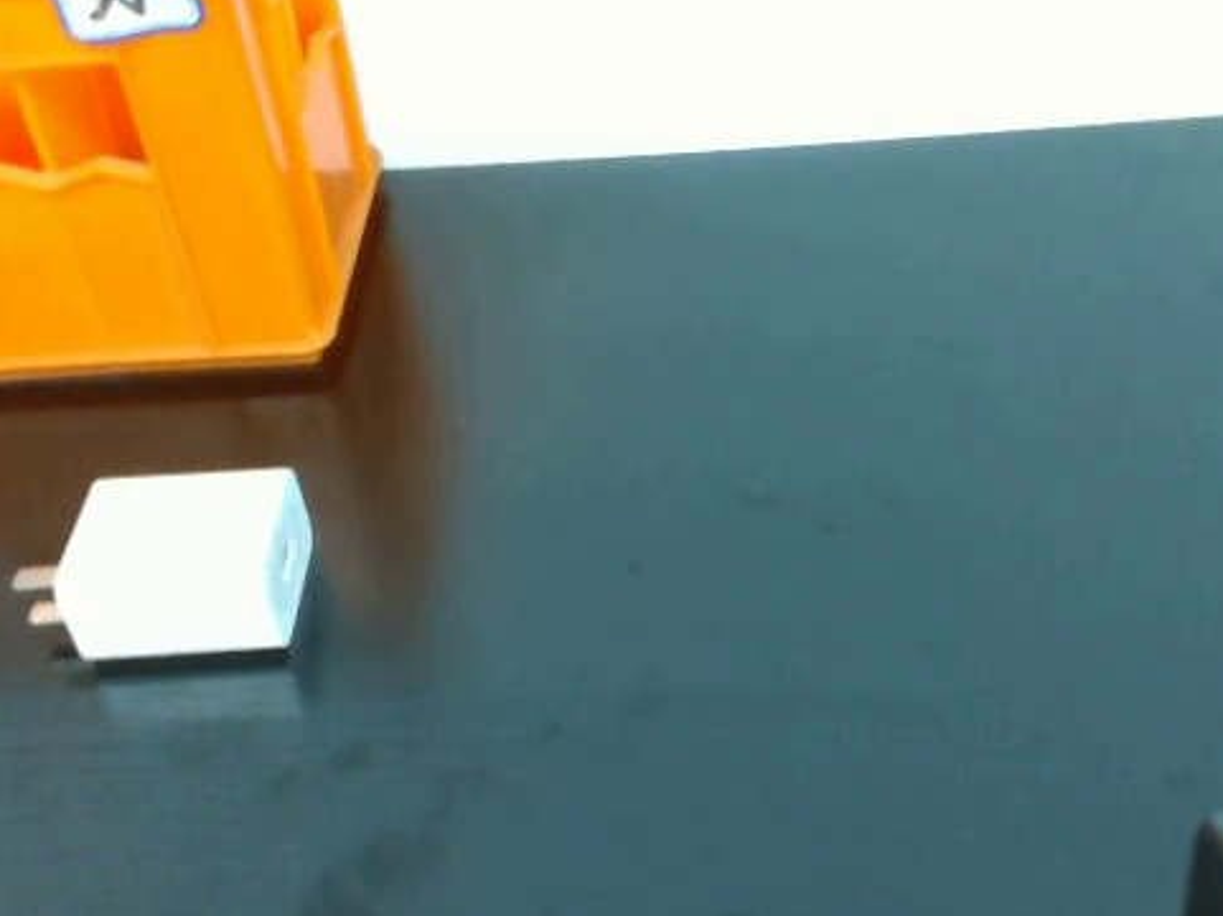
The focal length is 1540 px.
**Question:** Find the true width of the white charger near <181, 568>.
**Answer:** 0.069 m.

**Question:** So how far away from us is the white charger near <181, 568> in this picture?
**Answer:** 0.404 m.

